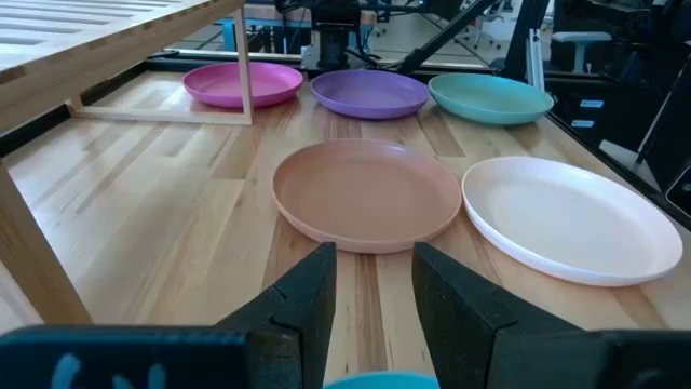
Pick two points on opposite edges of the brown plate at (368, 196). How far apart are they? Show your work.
Actual span ~ 18.5 cm
Edge pixels: (274, 196), (461, 196)
Span in the image = 461 - 274 = 187 px
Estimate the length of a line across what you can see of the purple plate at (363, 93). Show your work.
Actual span ~ 19.1 cm
Edge pixels: (312, 90), (427, 98)
Span in the image = sqrt((427 - 312)**2 + (98 - 90)**2) = 115 px
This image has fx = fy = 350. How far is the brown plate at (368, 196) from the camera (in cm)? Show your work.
Distance from the camera = focal length * actual span / span in the image = 350 * 18.5 / 187 = 34.6 cm
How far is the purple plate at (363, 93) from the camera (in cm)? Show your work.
Distance from the camera = focal length * actual span / span in the image = 350 * 19.1 / 115 = 58.1 cm
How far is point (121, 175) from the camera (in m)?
0.375
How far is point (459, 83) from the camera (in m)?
0.636
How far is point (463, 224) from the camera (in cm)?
33.5
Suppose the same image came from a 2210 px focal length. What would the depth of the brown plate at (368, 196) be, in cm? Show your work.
Distance from the camera = focal length * actual span / span in the image = 2210 * 18.5 / 187 = 218.6 cm
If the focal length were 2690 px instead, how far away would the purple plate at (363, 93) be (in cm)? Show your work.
Distance from the camera = focal length * actual span / span in the image = 2690 * 19.1 / 115 = 446.8 cm
